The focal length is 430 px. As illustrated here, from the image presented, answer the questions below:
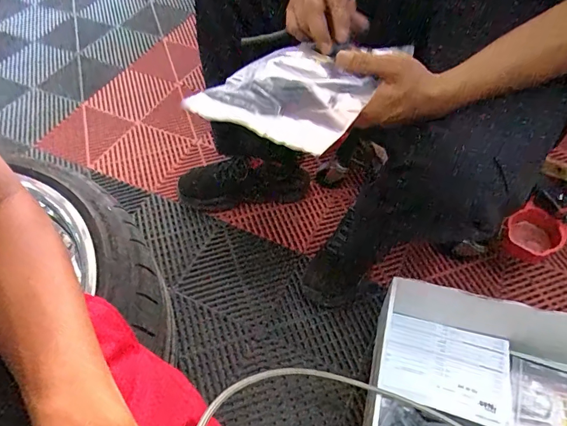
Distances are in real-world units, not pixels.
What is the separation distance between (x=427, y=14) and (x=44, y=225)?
41.8cm

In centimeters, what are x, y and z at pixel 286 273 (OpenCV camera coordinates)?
(0.5, 12.6, 89.5)

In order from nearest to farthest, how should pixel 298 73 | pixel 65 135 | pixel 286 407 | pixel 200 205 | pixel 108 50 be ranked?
pixel 298 73
pixel 286 407
pixel 200 205
pixel 65 135
pixel 108 50

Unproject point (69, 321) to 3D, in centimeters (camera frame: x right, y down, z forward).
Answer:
(-14.4, 7.3, 29.0)

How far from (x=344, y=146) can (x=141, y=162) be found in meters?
0.526

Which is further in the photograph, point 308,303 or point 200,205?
point 200,205

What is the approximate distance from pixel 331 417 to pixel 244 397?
0.154 metres

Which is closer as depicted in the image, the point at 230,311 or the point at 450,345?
the point at 450,345

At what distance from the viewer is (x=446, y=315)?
2.504 feet

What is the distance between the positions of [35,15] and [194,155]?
1.073 meters

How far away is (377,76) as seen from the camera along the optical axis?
0.432m

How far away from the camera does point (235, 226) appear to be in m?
0.972

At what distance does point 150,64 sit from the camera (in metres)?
1.415

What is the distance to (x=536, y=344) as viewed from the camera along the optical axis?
0.764 metres

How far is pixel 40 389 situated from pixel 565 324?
0.750 metres

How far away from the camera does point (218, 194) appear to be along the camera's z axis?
1013 millimetres

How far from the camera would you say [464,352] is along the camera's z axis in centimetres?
74.9

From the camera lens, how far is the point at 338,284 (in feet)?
2.882

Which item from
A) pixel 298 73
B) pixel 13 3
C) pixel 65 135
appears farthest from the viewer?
pixel 13 3

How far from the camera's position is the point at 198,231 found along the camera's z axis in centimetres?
97.1

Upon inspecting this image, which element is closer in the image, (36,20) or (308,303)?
(308,303)

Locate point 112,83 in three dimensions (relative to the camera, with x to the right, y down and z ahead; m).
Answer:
(-0.545, -0.412, 1.373)

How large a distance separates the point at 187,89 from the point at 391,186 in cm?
67.9
